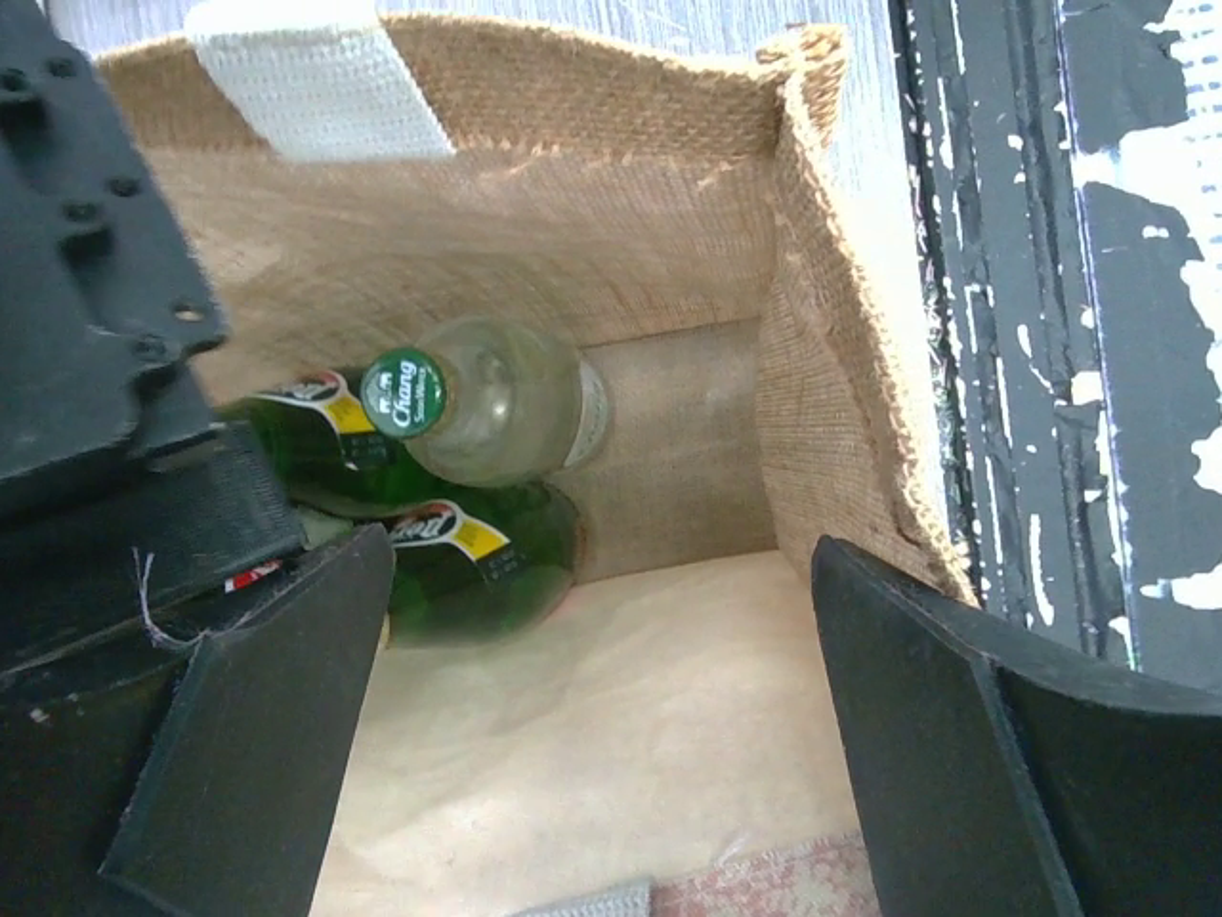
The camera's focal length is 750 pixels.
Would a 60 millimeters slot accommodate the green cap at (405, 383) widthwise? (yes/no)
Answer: Yes.
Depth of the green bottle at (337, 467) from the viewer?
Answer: 271 millimeters.
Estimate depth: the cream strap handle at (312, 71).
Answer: 138 millimeters.
